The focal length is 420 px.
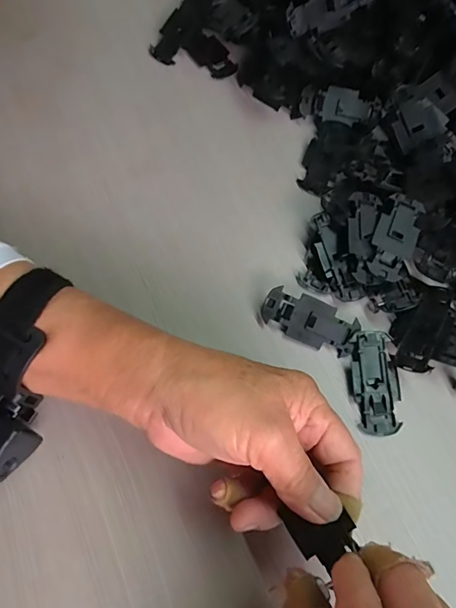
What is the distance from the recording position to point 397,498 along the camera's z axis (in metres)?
0.252

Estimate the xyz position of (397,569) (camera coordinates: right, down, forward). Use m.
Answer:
(0.067, 0.105, 0.167)

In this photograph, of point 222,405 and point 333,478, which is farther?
point 333,478

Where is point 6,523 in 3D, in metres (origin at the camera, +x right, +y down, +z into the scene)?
(-0.123, 0.122, 0.235)

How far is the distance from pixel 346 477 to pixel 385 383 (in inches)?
3.25

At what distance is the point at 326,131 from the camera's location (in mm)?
339

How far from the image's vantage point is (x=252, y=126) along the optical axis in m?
0.345

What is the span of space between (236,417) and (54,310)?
0.104 metres

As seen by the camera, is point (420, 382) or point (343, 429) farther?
point (420, 382)

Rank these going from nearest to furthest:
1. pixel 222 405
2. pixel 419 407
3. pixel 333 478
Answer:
pixel 222 405 < pixel 333 478 < pixel 419 407

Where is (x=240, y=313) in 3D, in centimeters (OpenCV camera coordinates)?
(0.8, 0.6, 29.0)

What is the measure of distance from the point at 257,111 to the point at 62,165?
0.162 metres

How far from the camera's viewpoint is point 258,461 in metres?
0.187

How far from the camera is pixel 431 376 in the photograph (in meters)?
0.277

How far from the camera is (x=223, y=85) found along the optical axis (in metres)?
0.354

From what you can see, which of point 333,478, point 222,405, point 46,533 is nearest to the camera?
point 222,405

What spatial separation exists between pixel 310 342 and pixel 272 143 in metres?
0.165

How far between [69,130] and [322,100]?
0.202 meters

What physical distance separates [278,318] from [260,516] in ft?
0.395

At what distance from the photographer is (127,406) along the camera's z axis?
20.6 centimetres

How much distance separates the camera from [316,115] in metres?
0.341

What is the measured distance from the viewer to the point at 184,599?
0.232 m

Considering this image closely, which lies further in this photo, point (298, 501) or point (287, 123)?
point (287, 123)
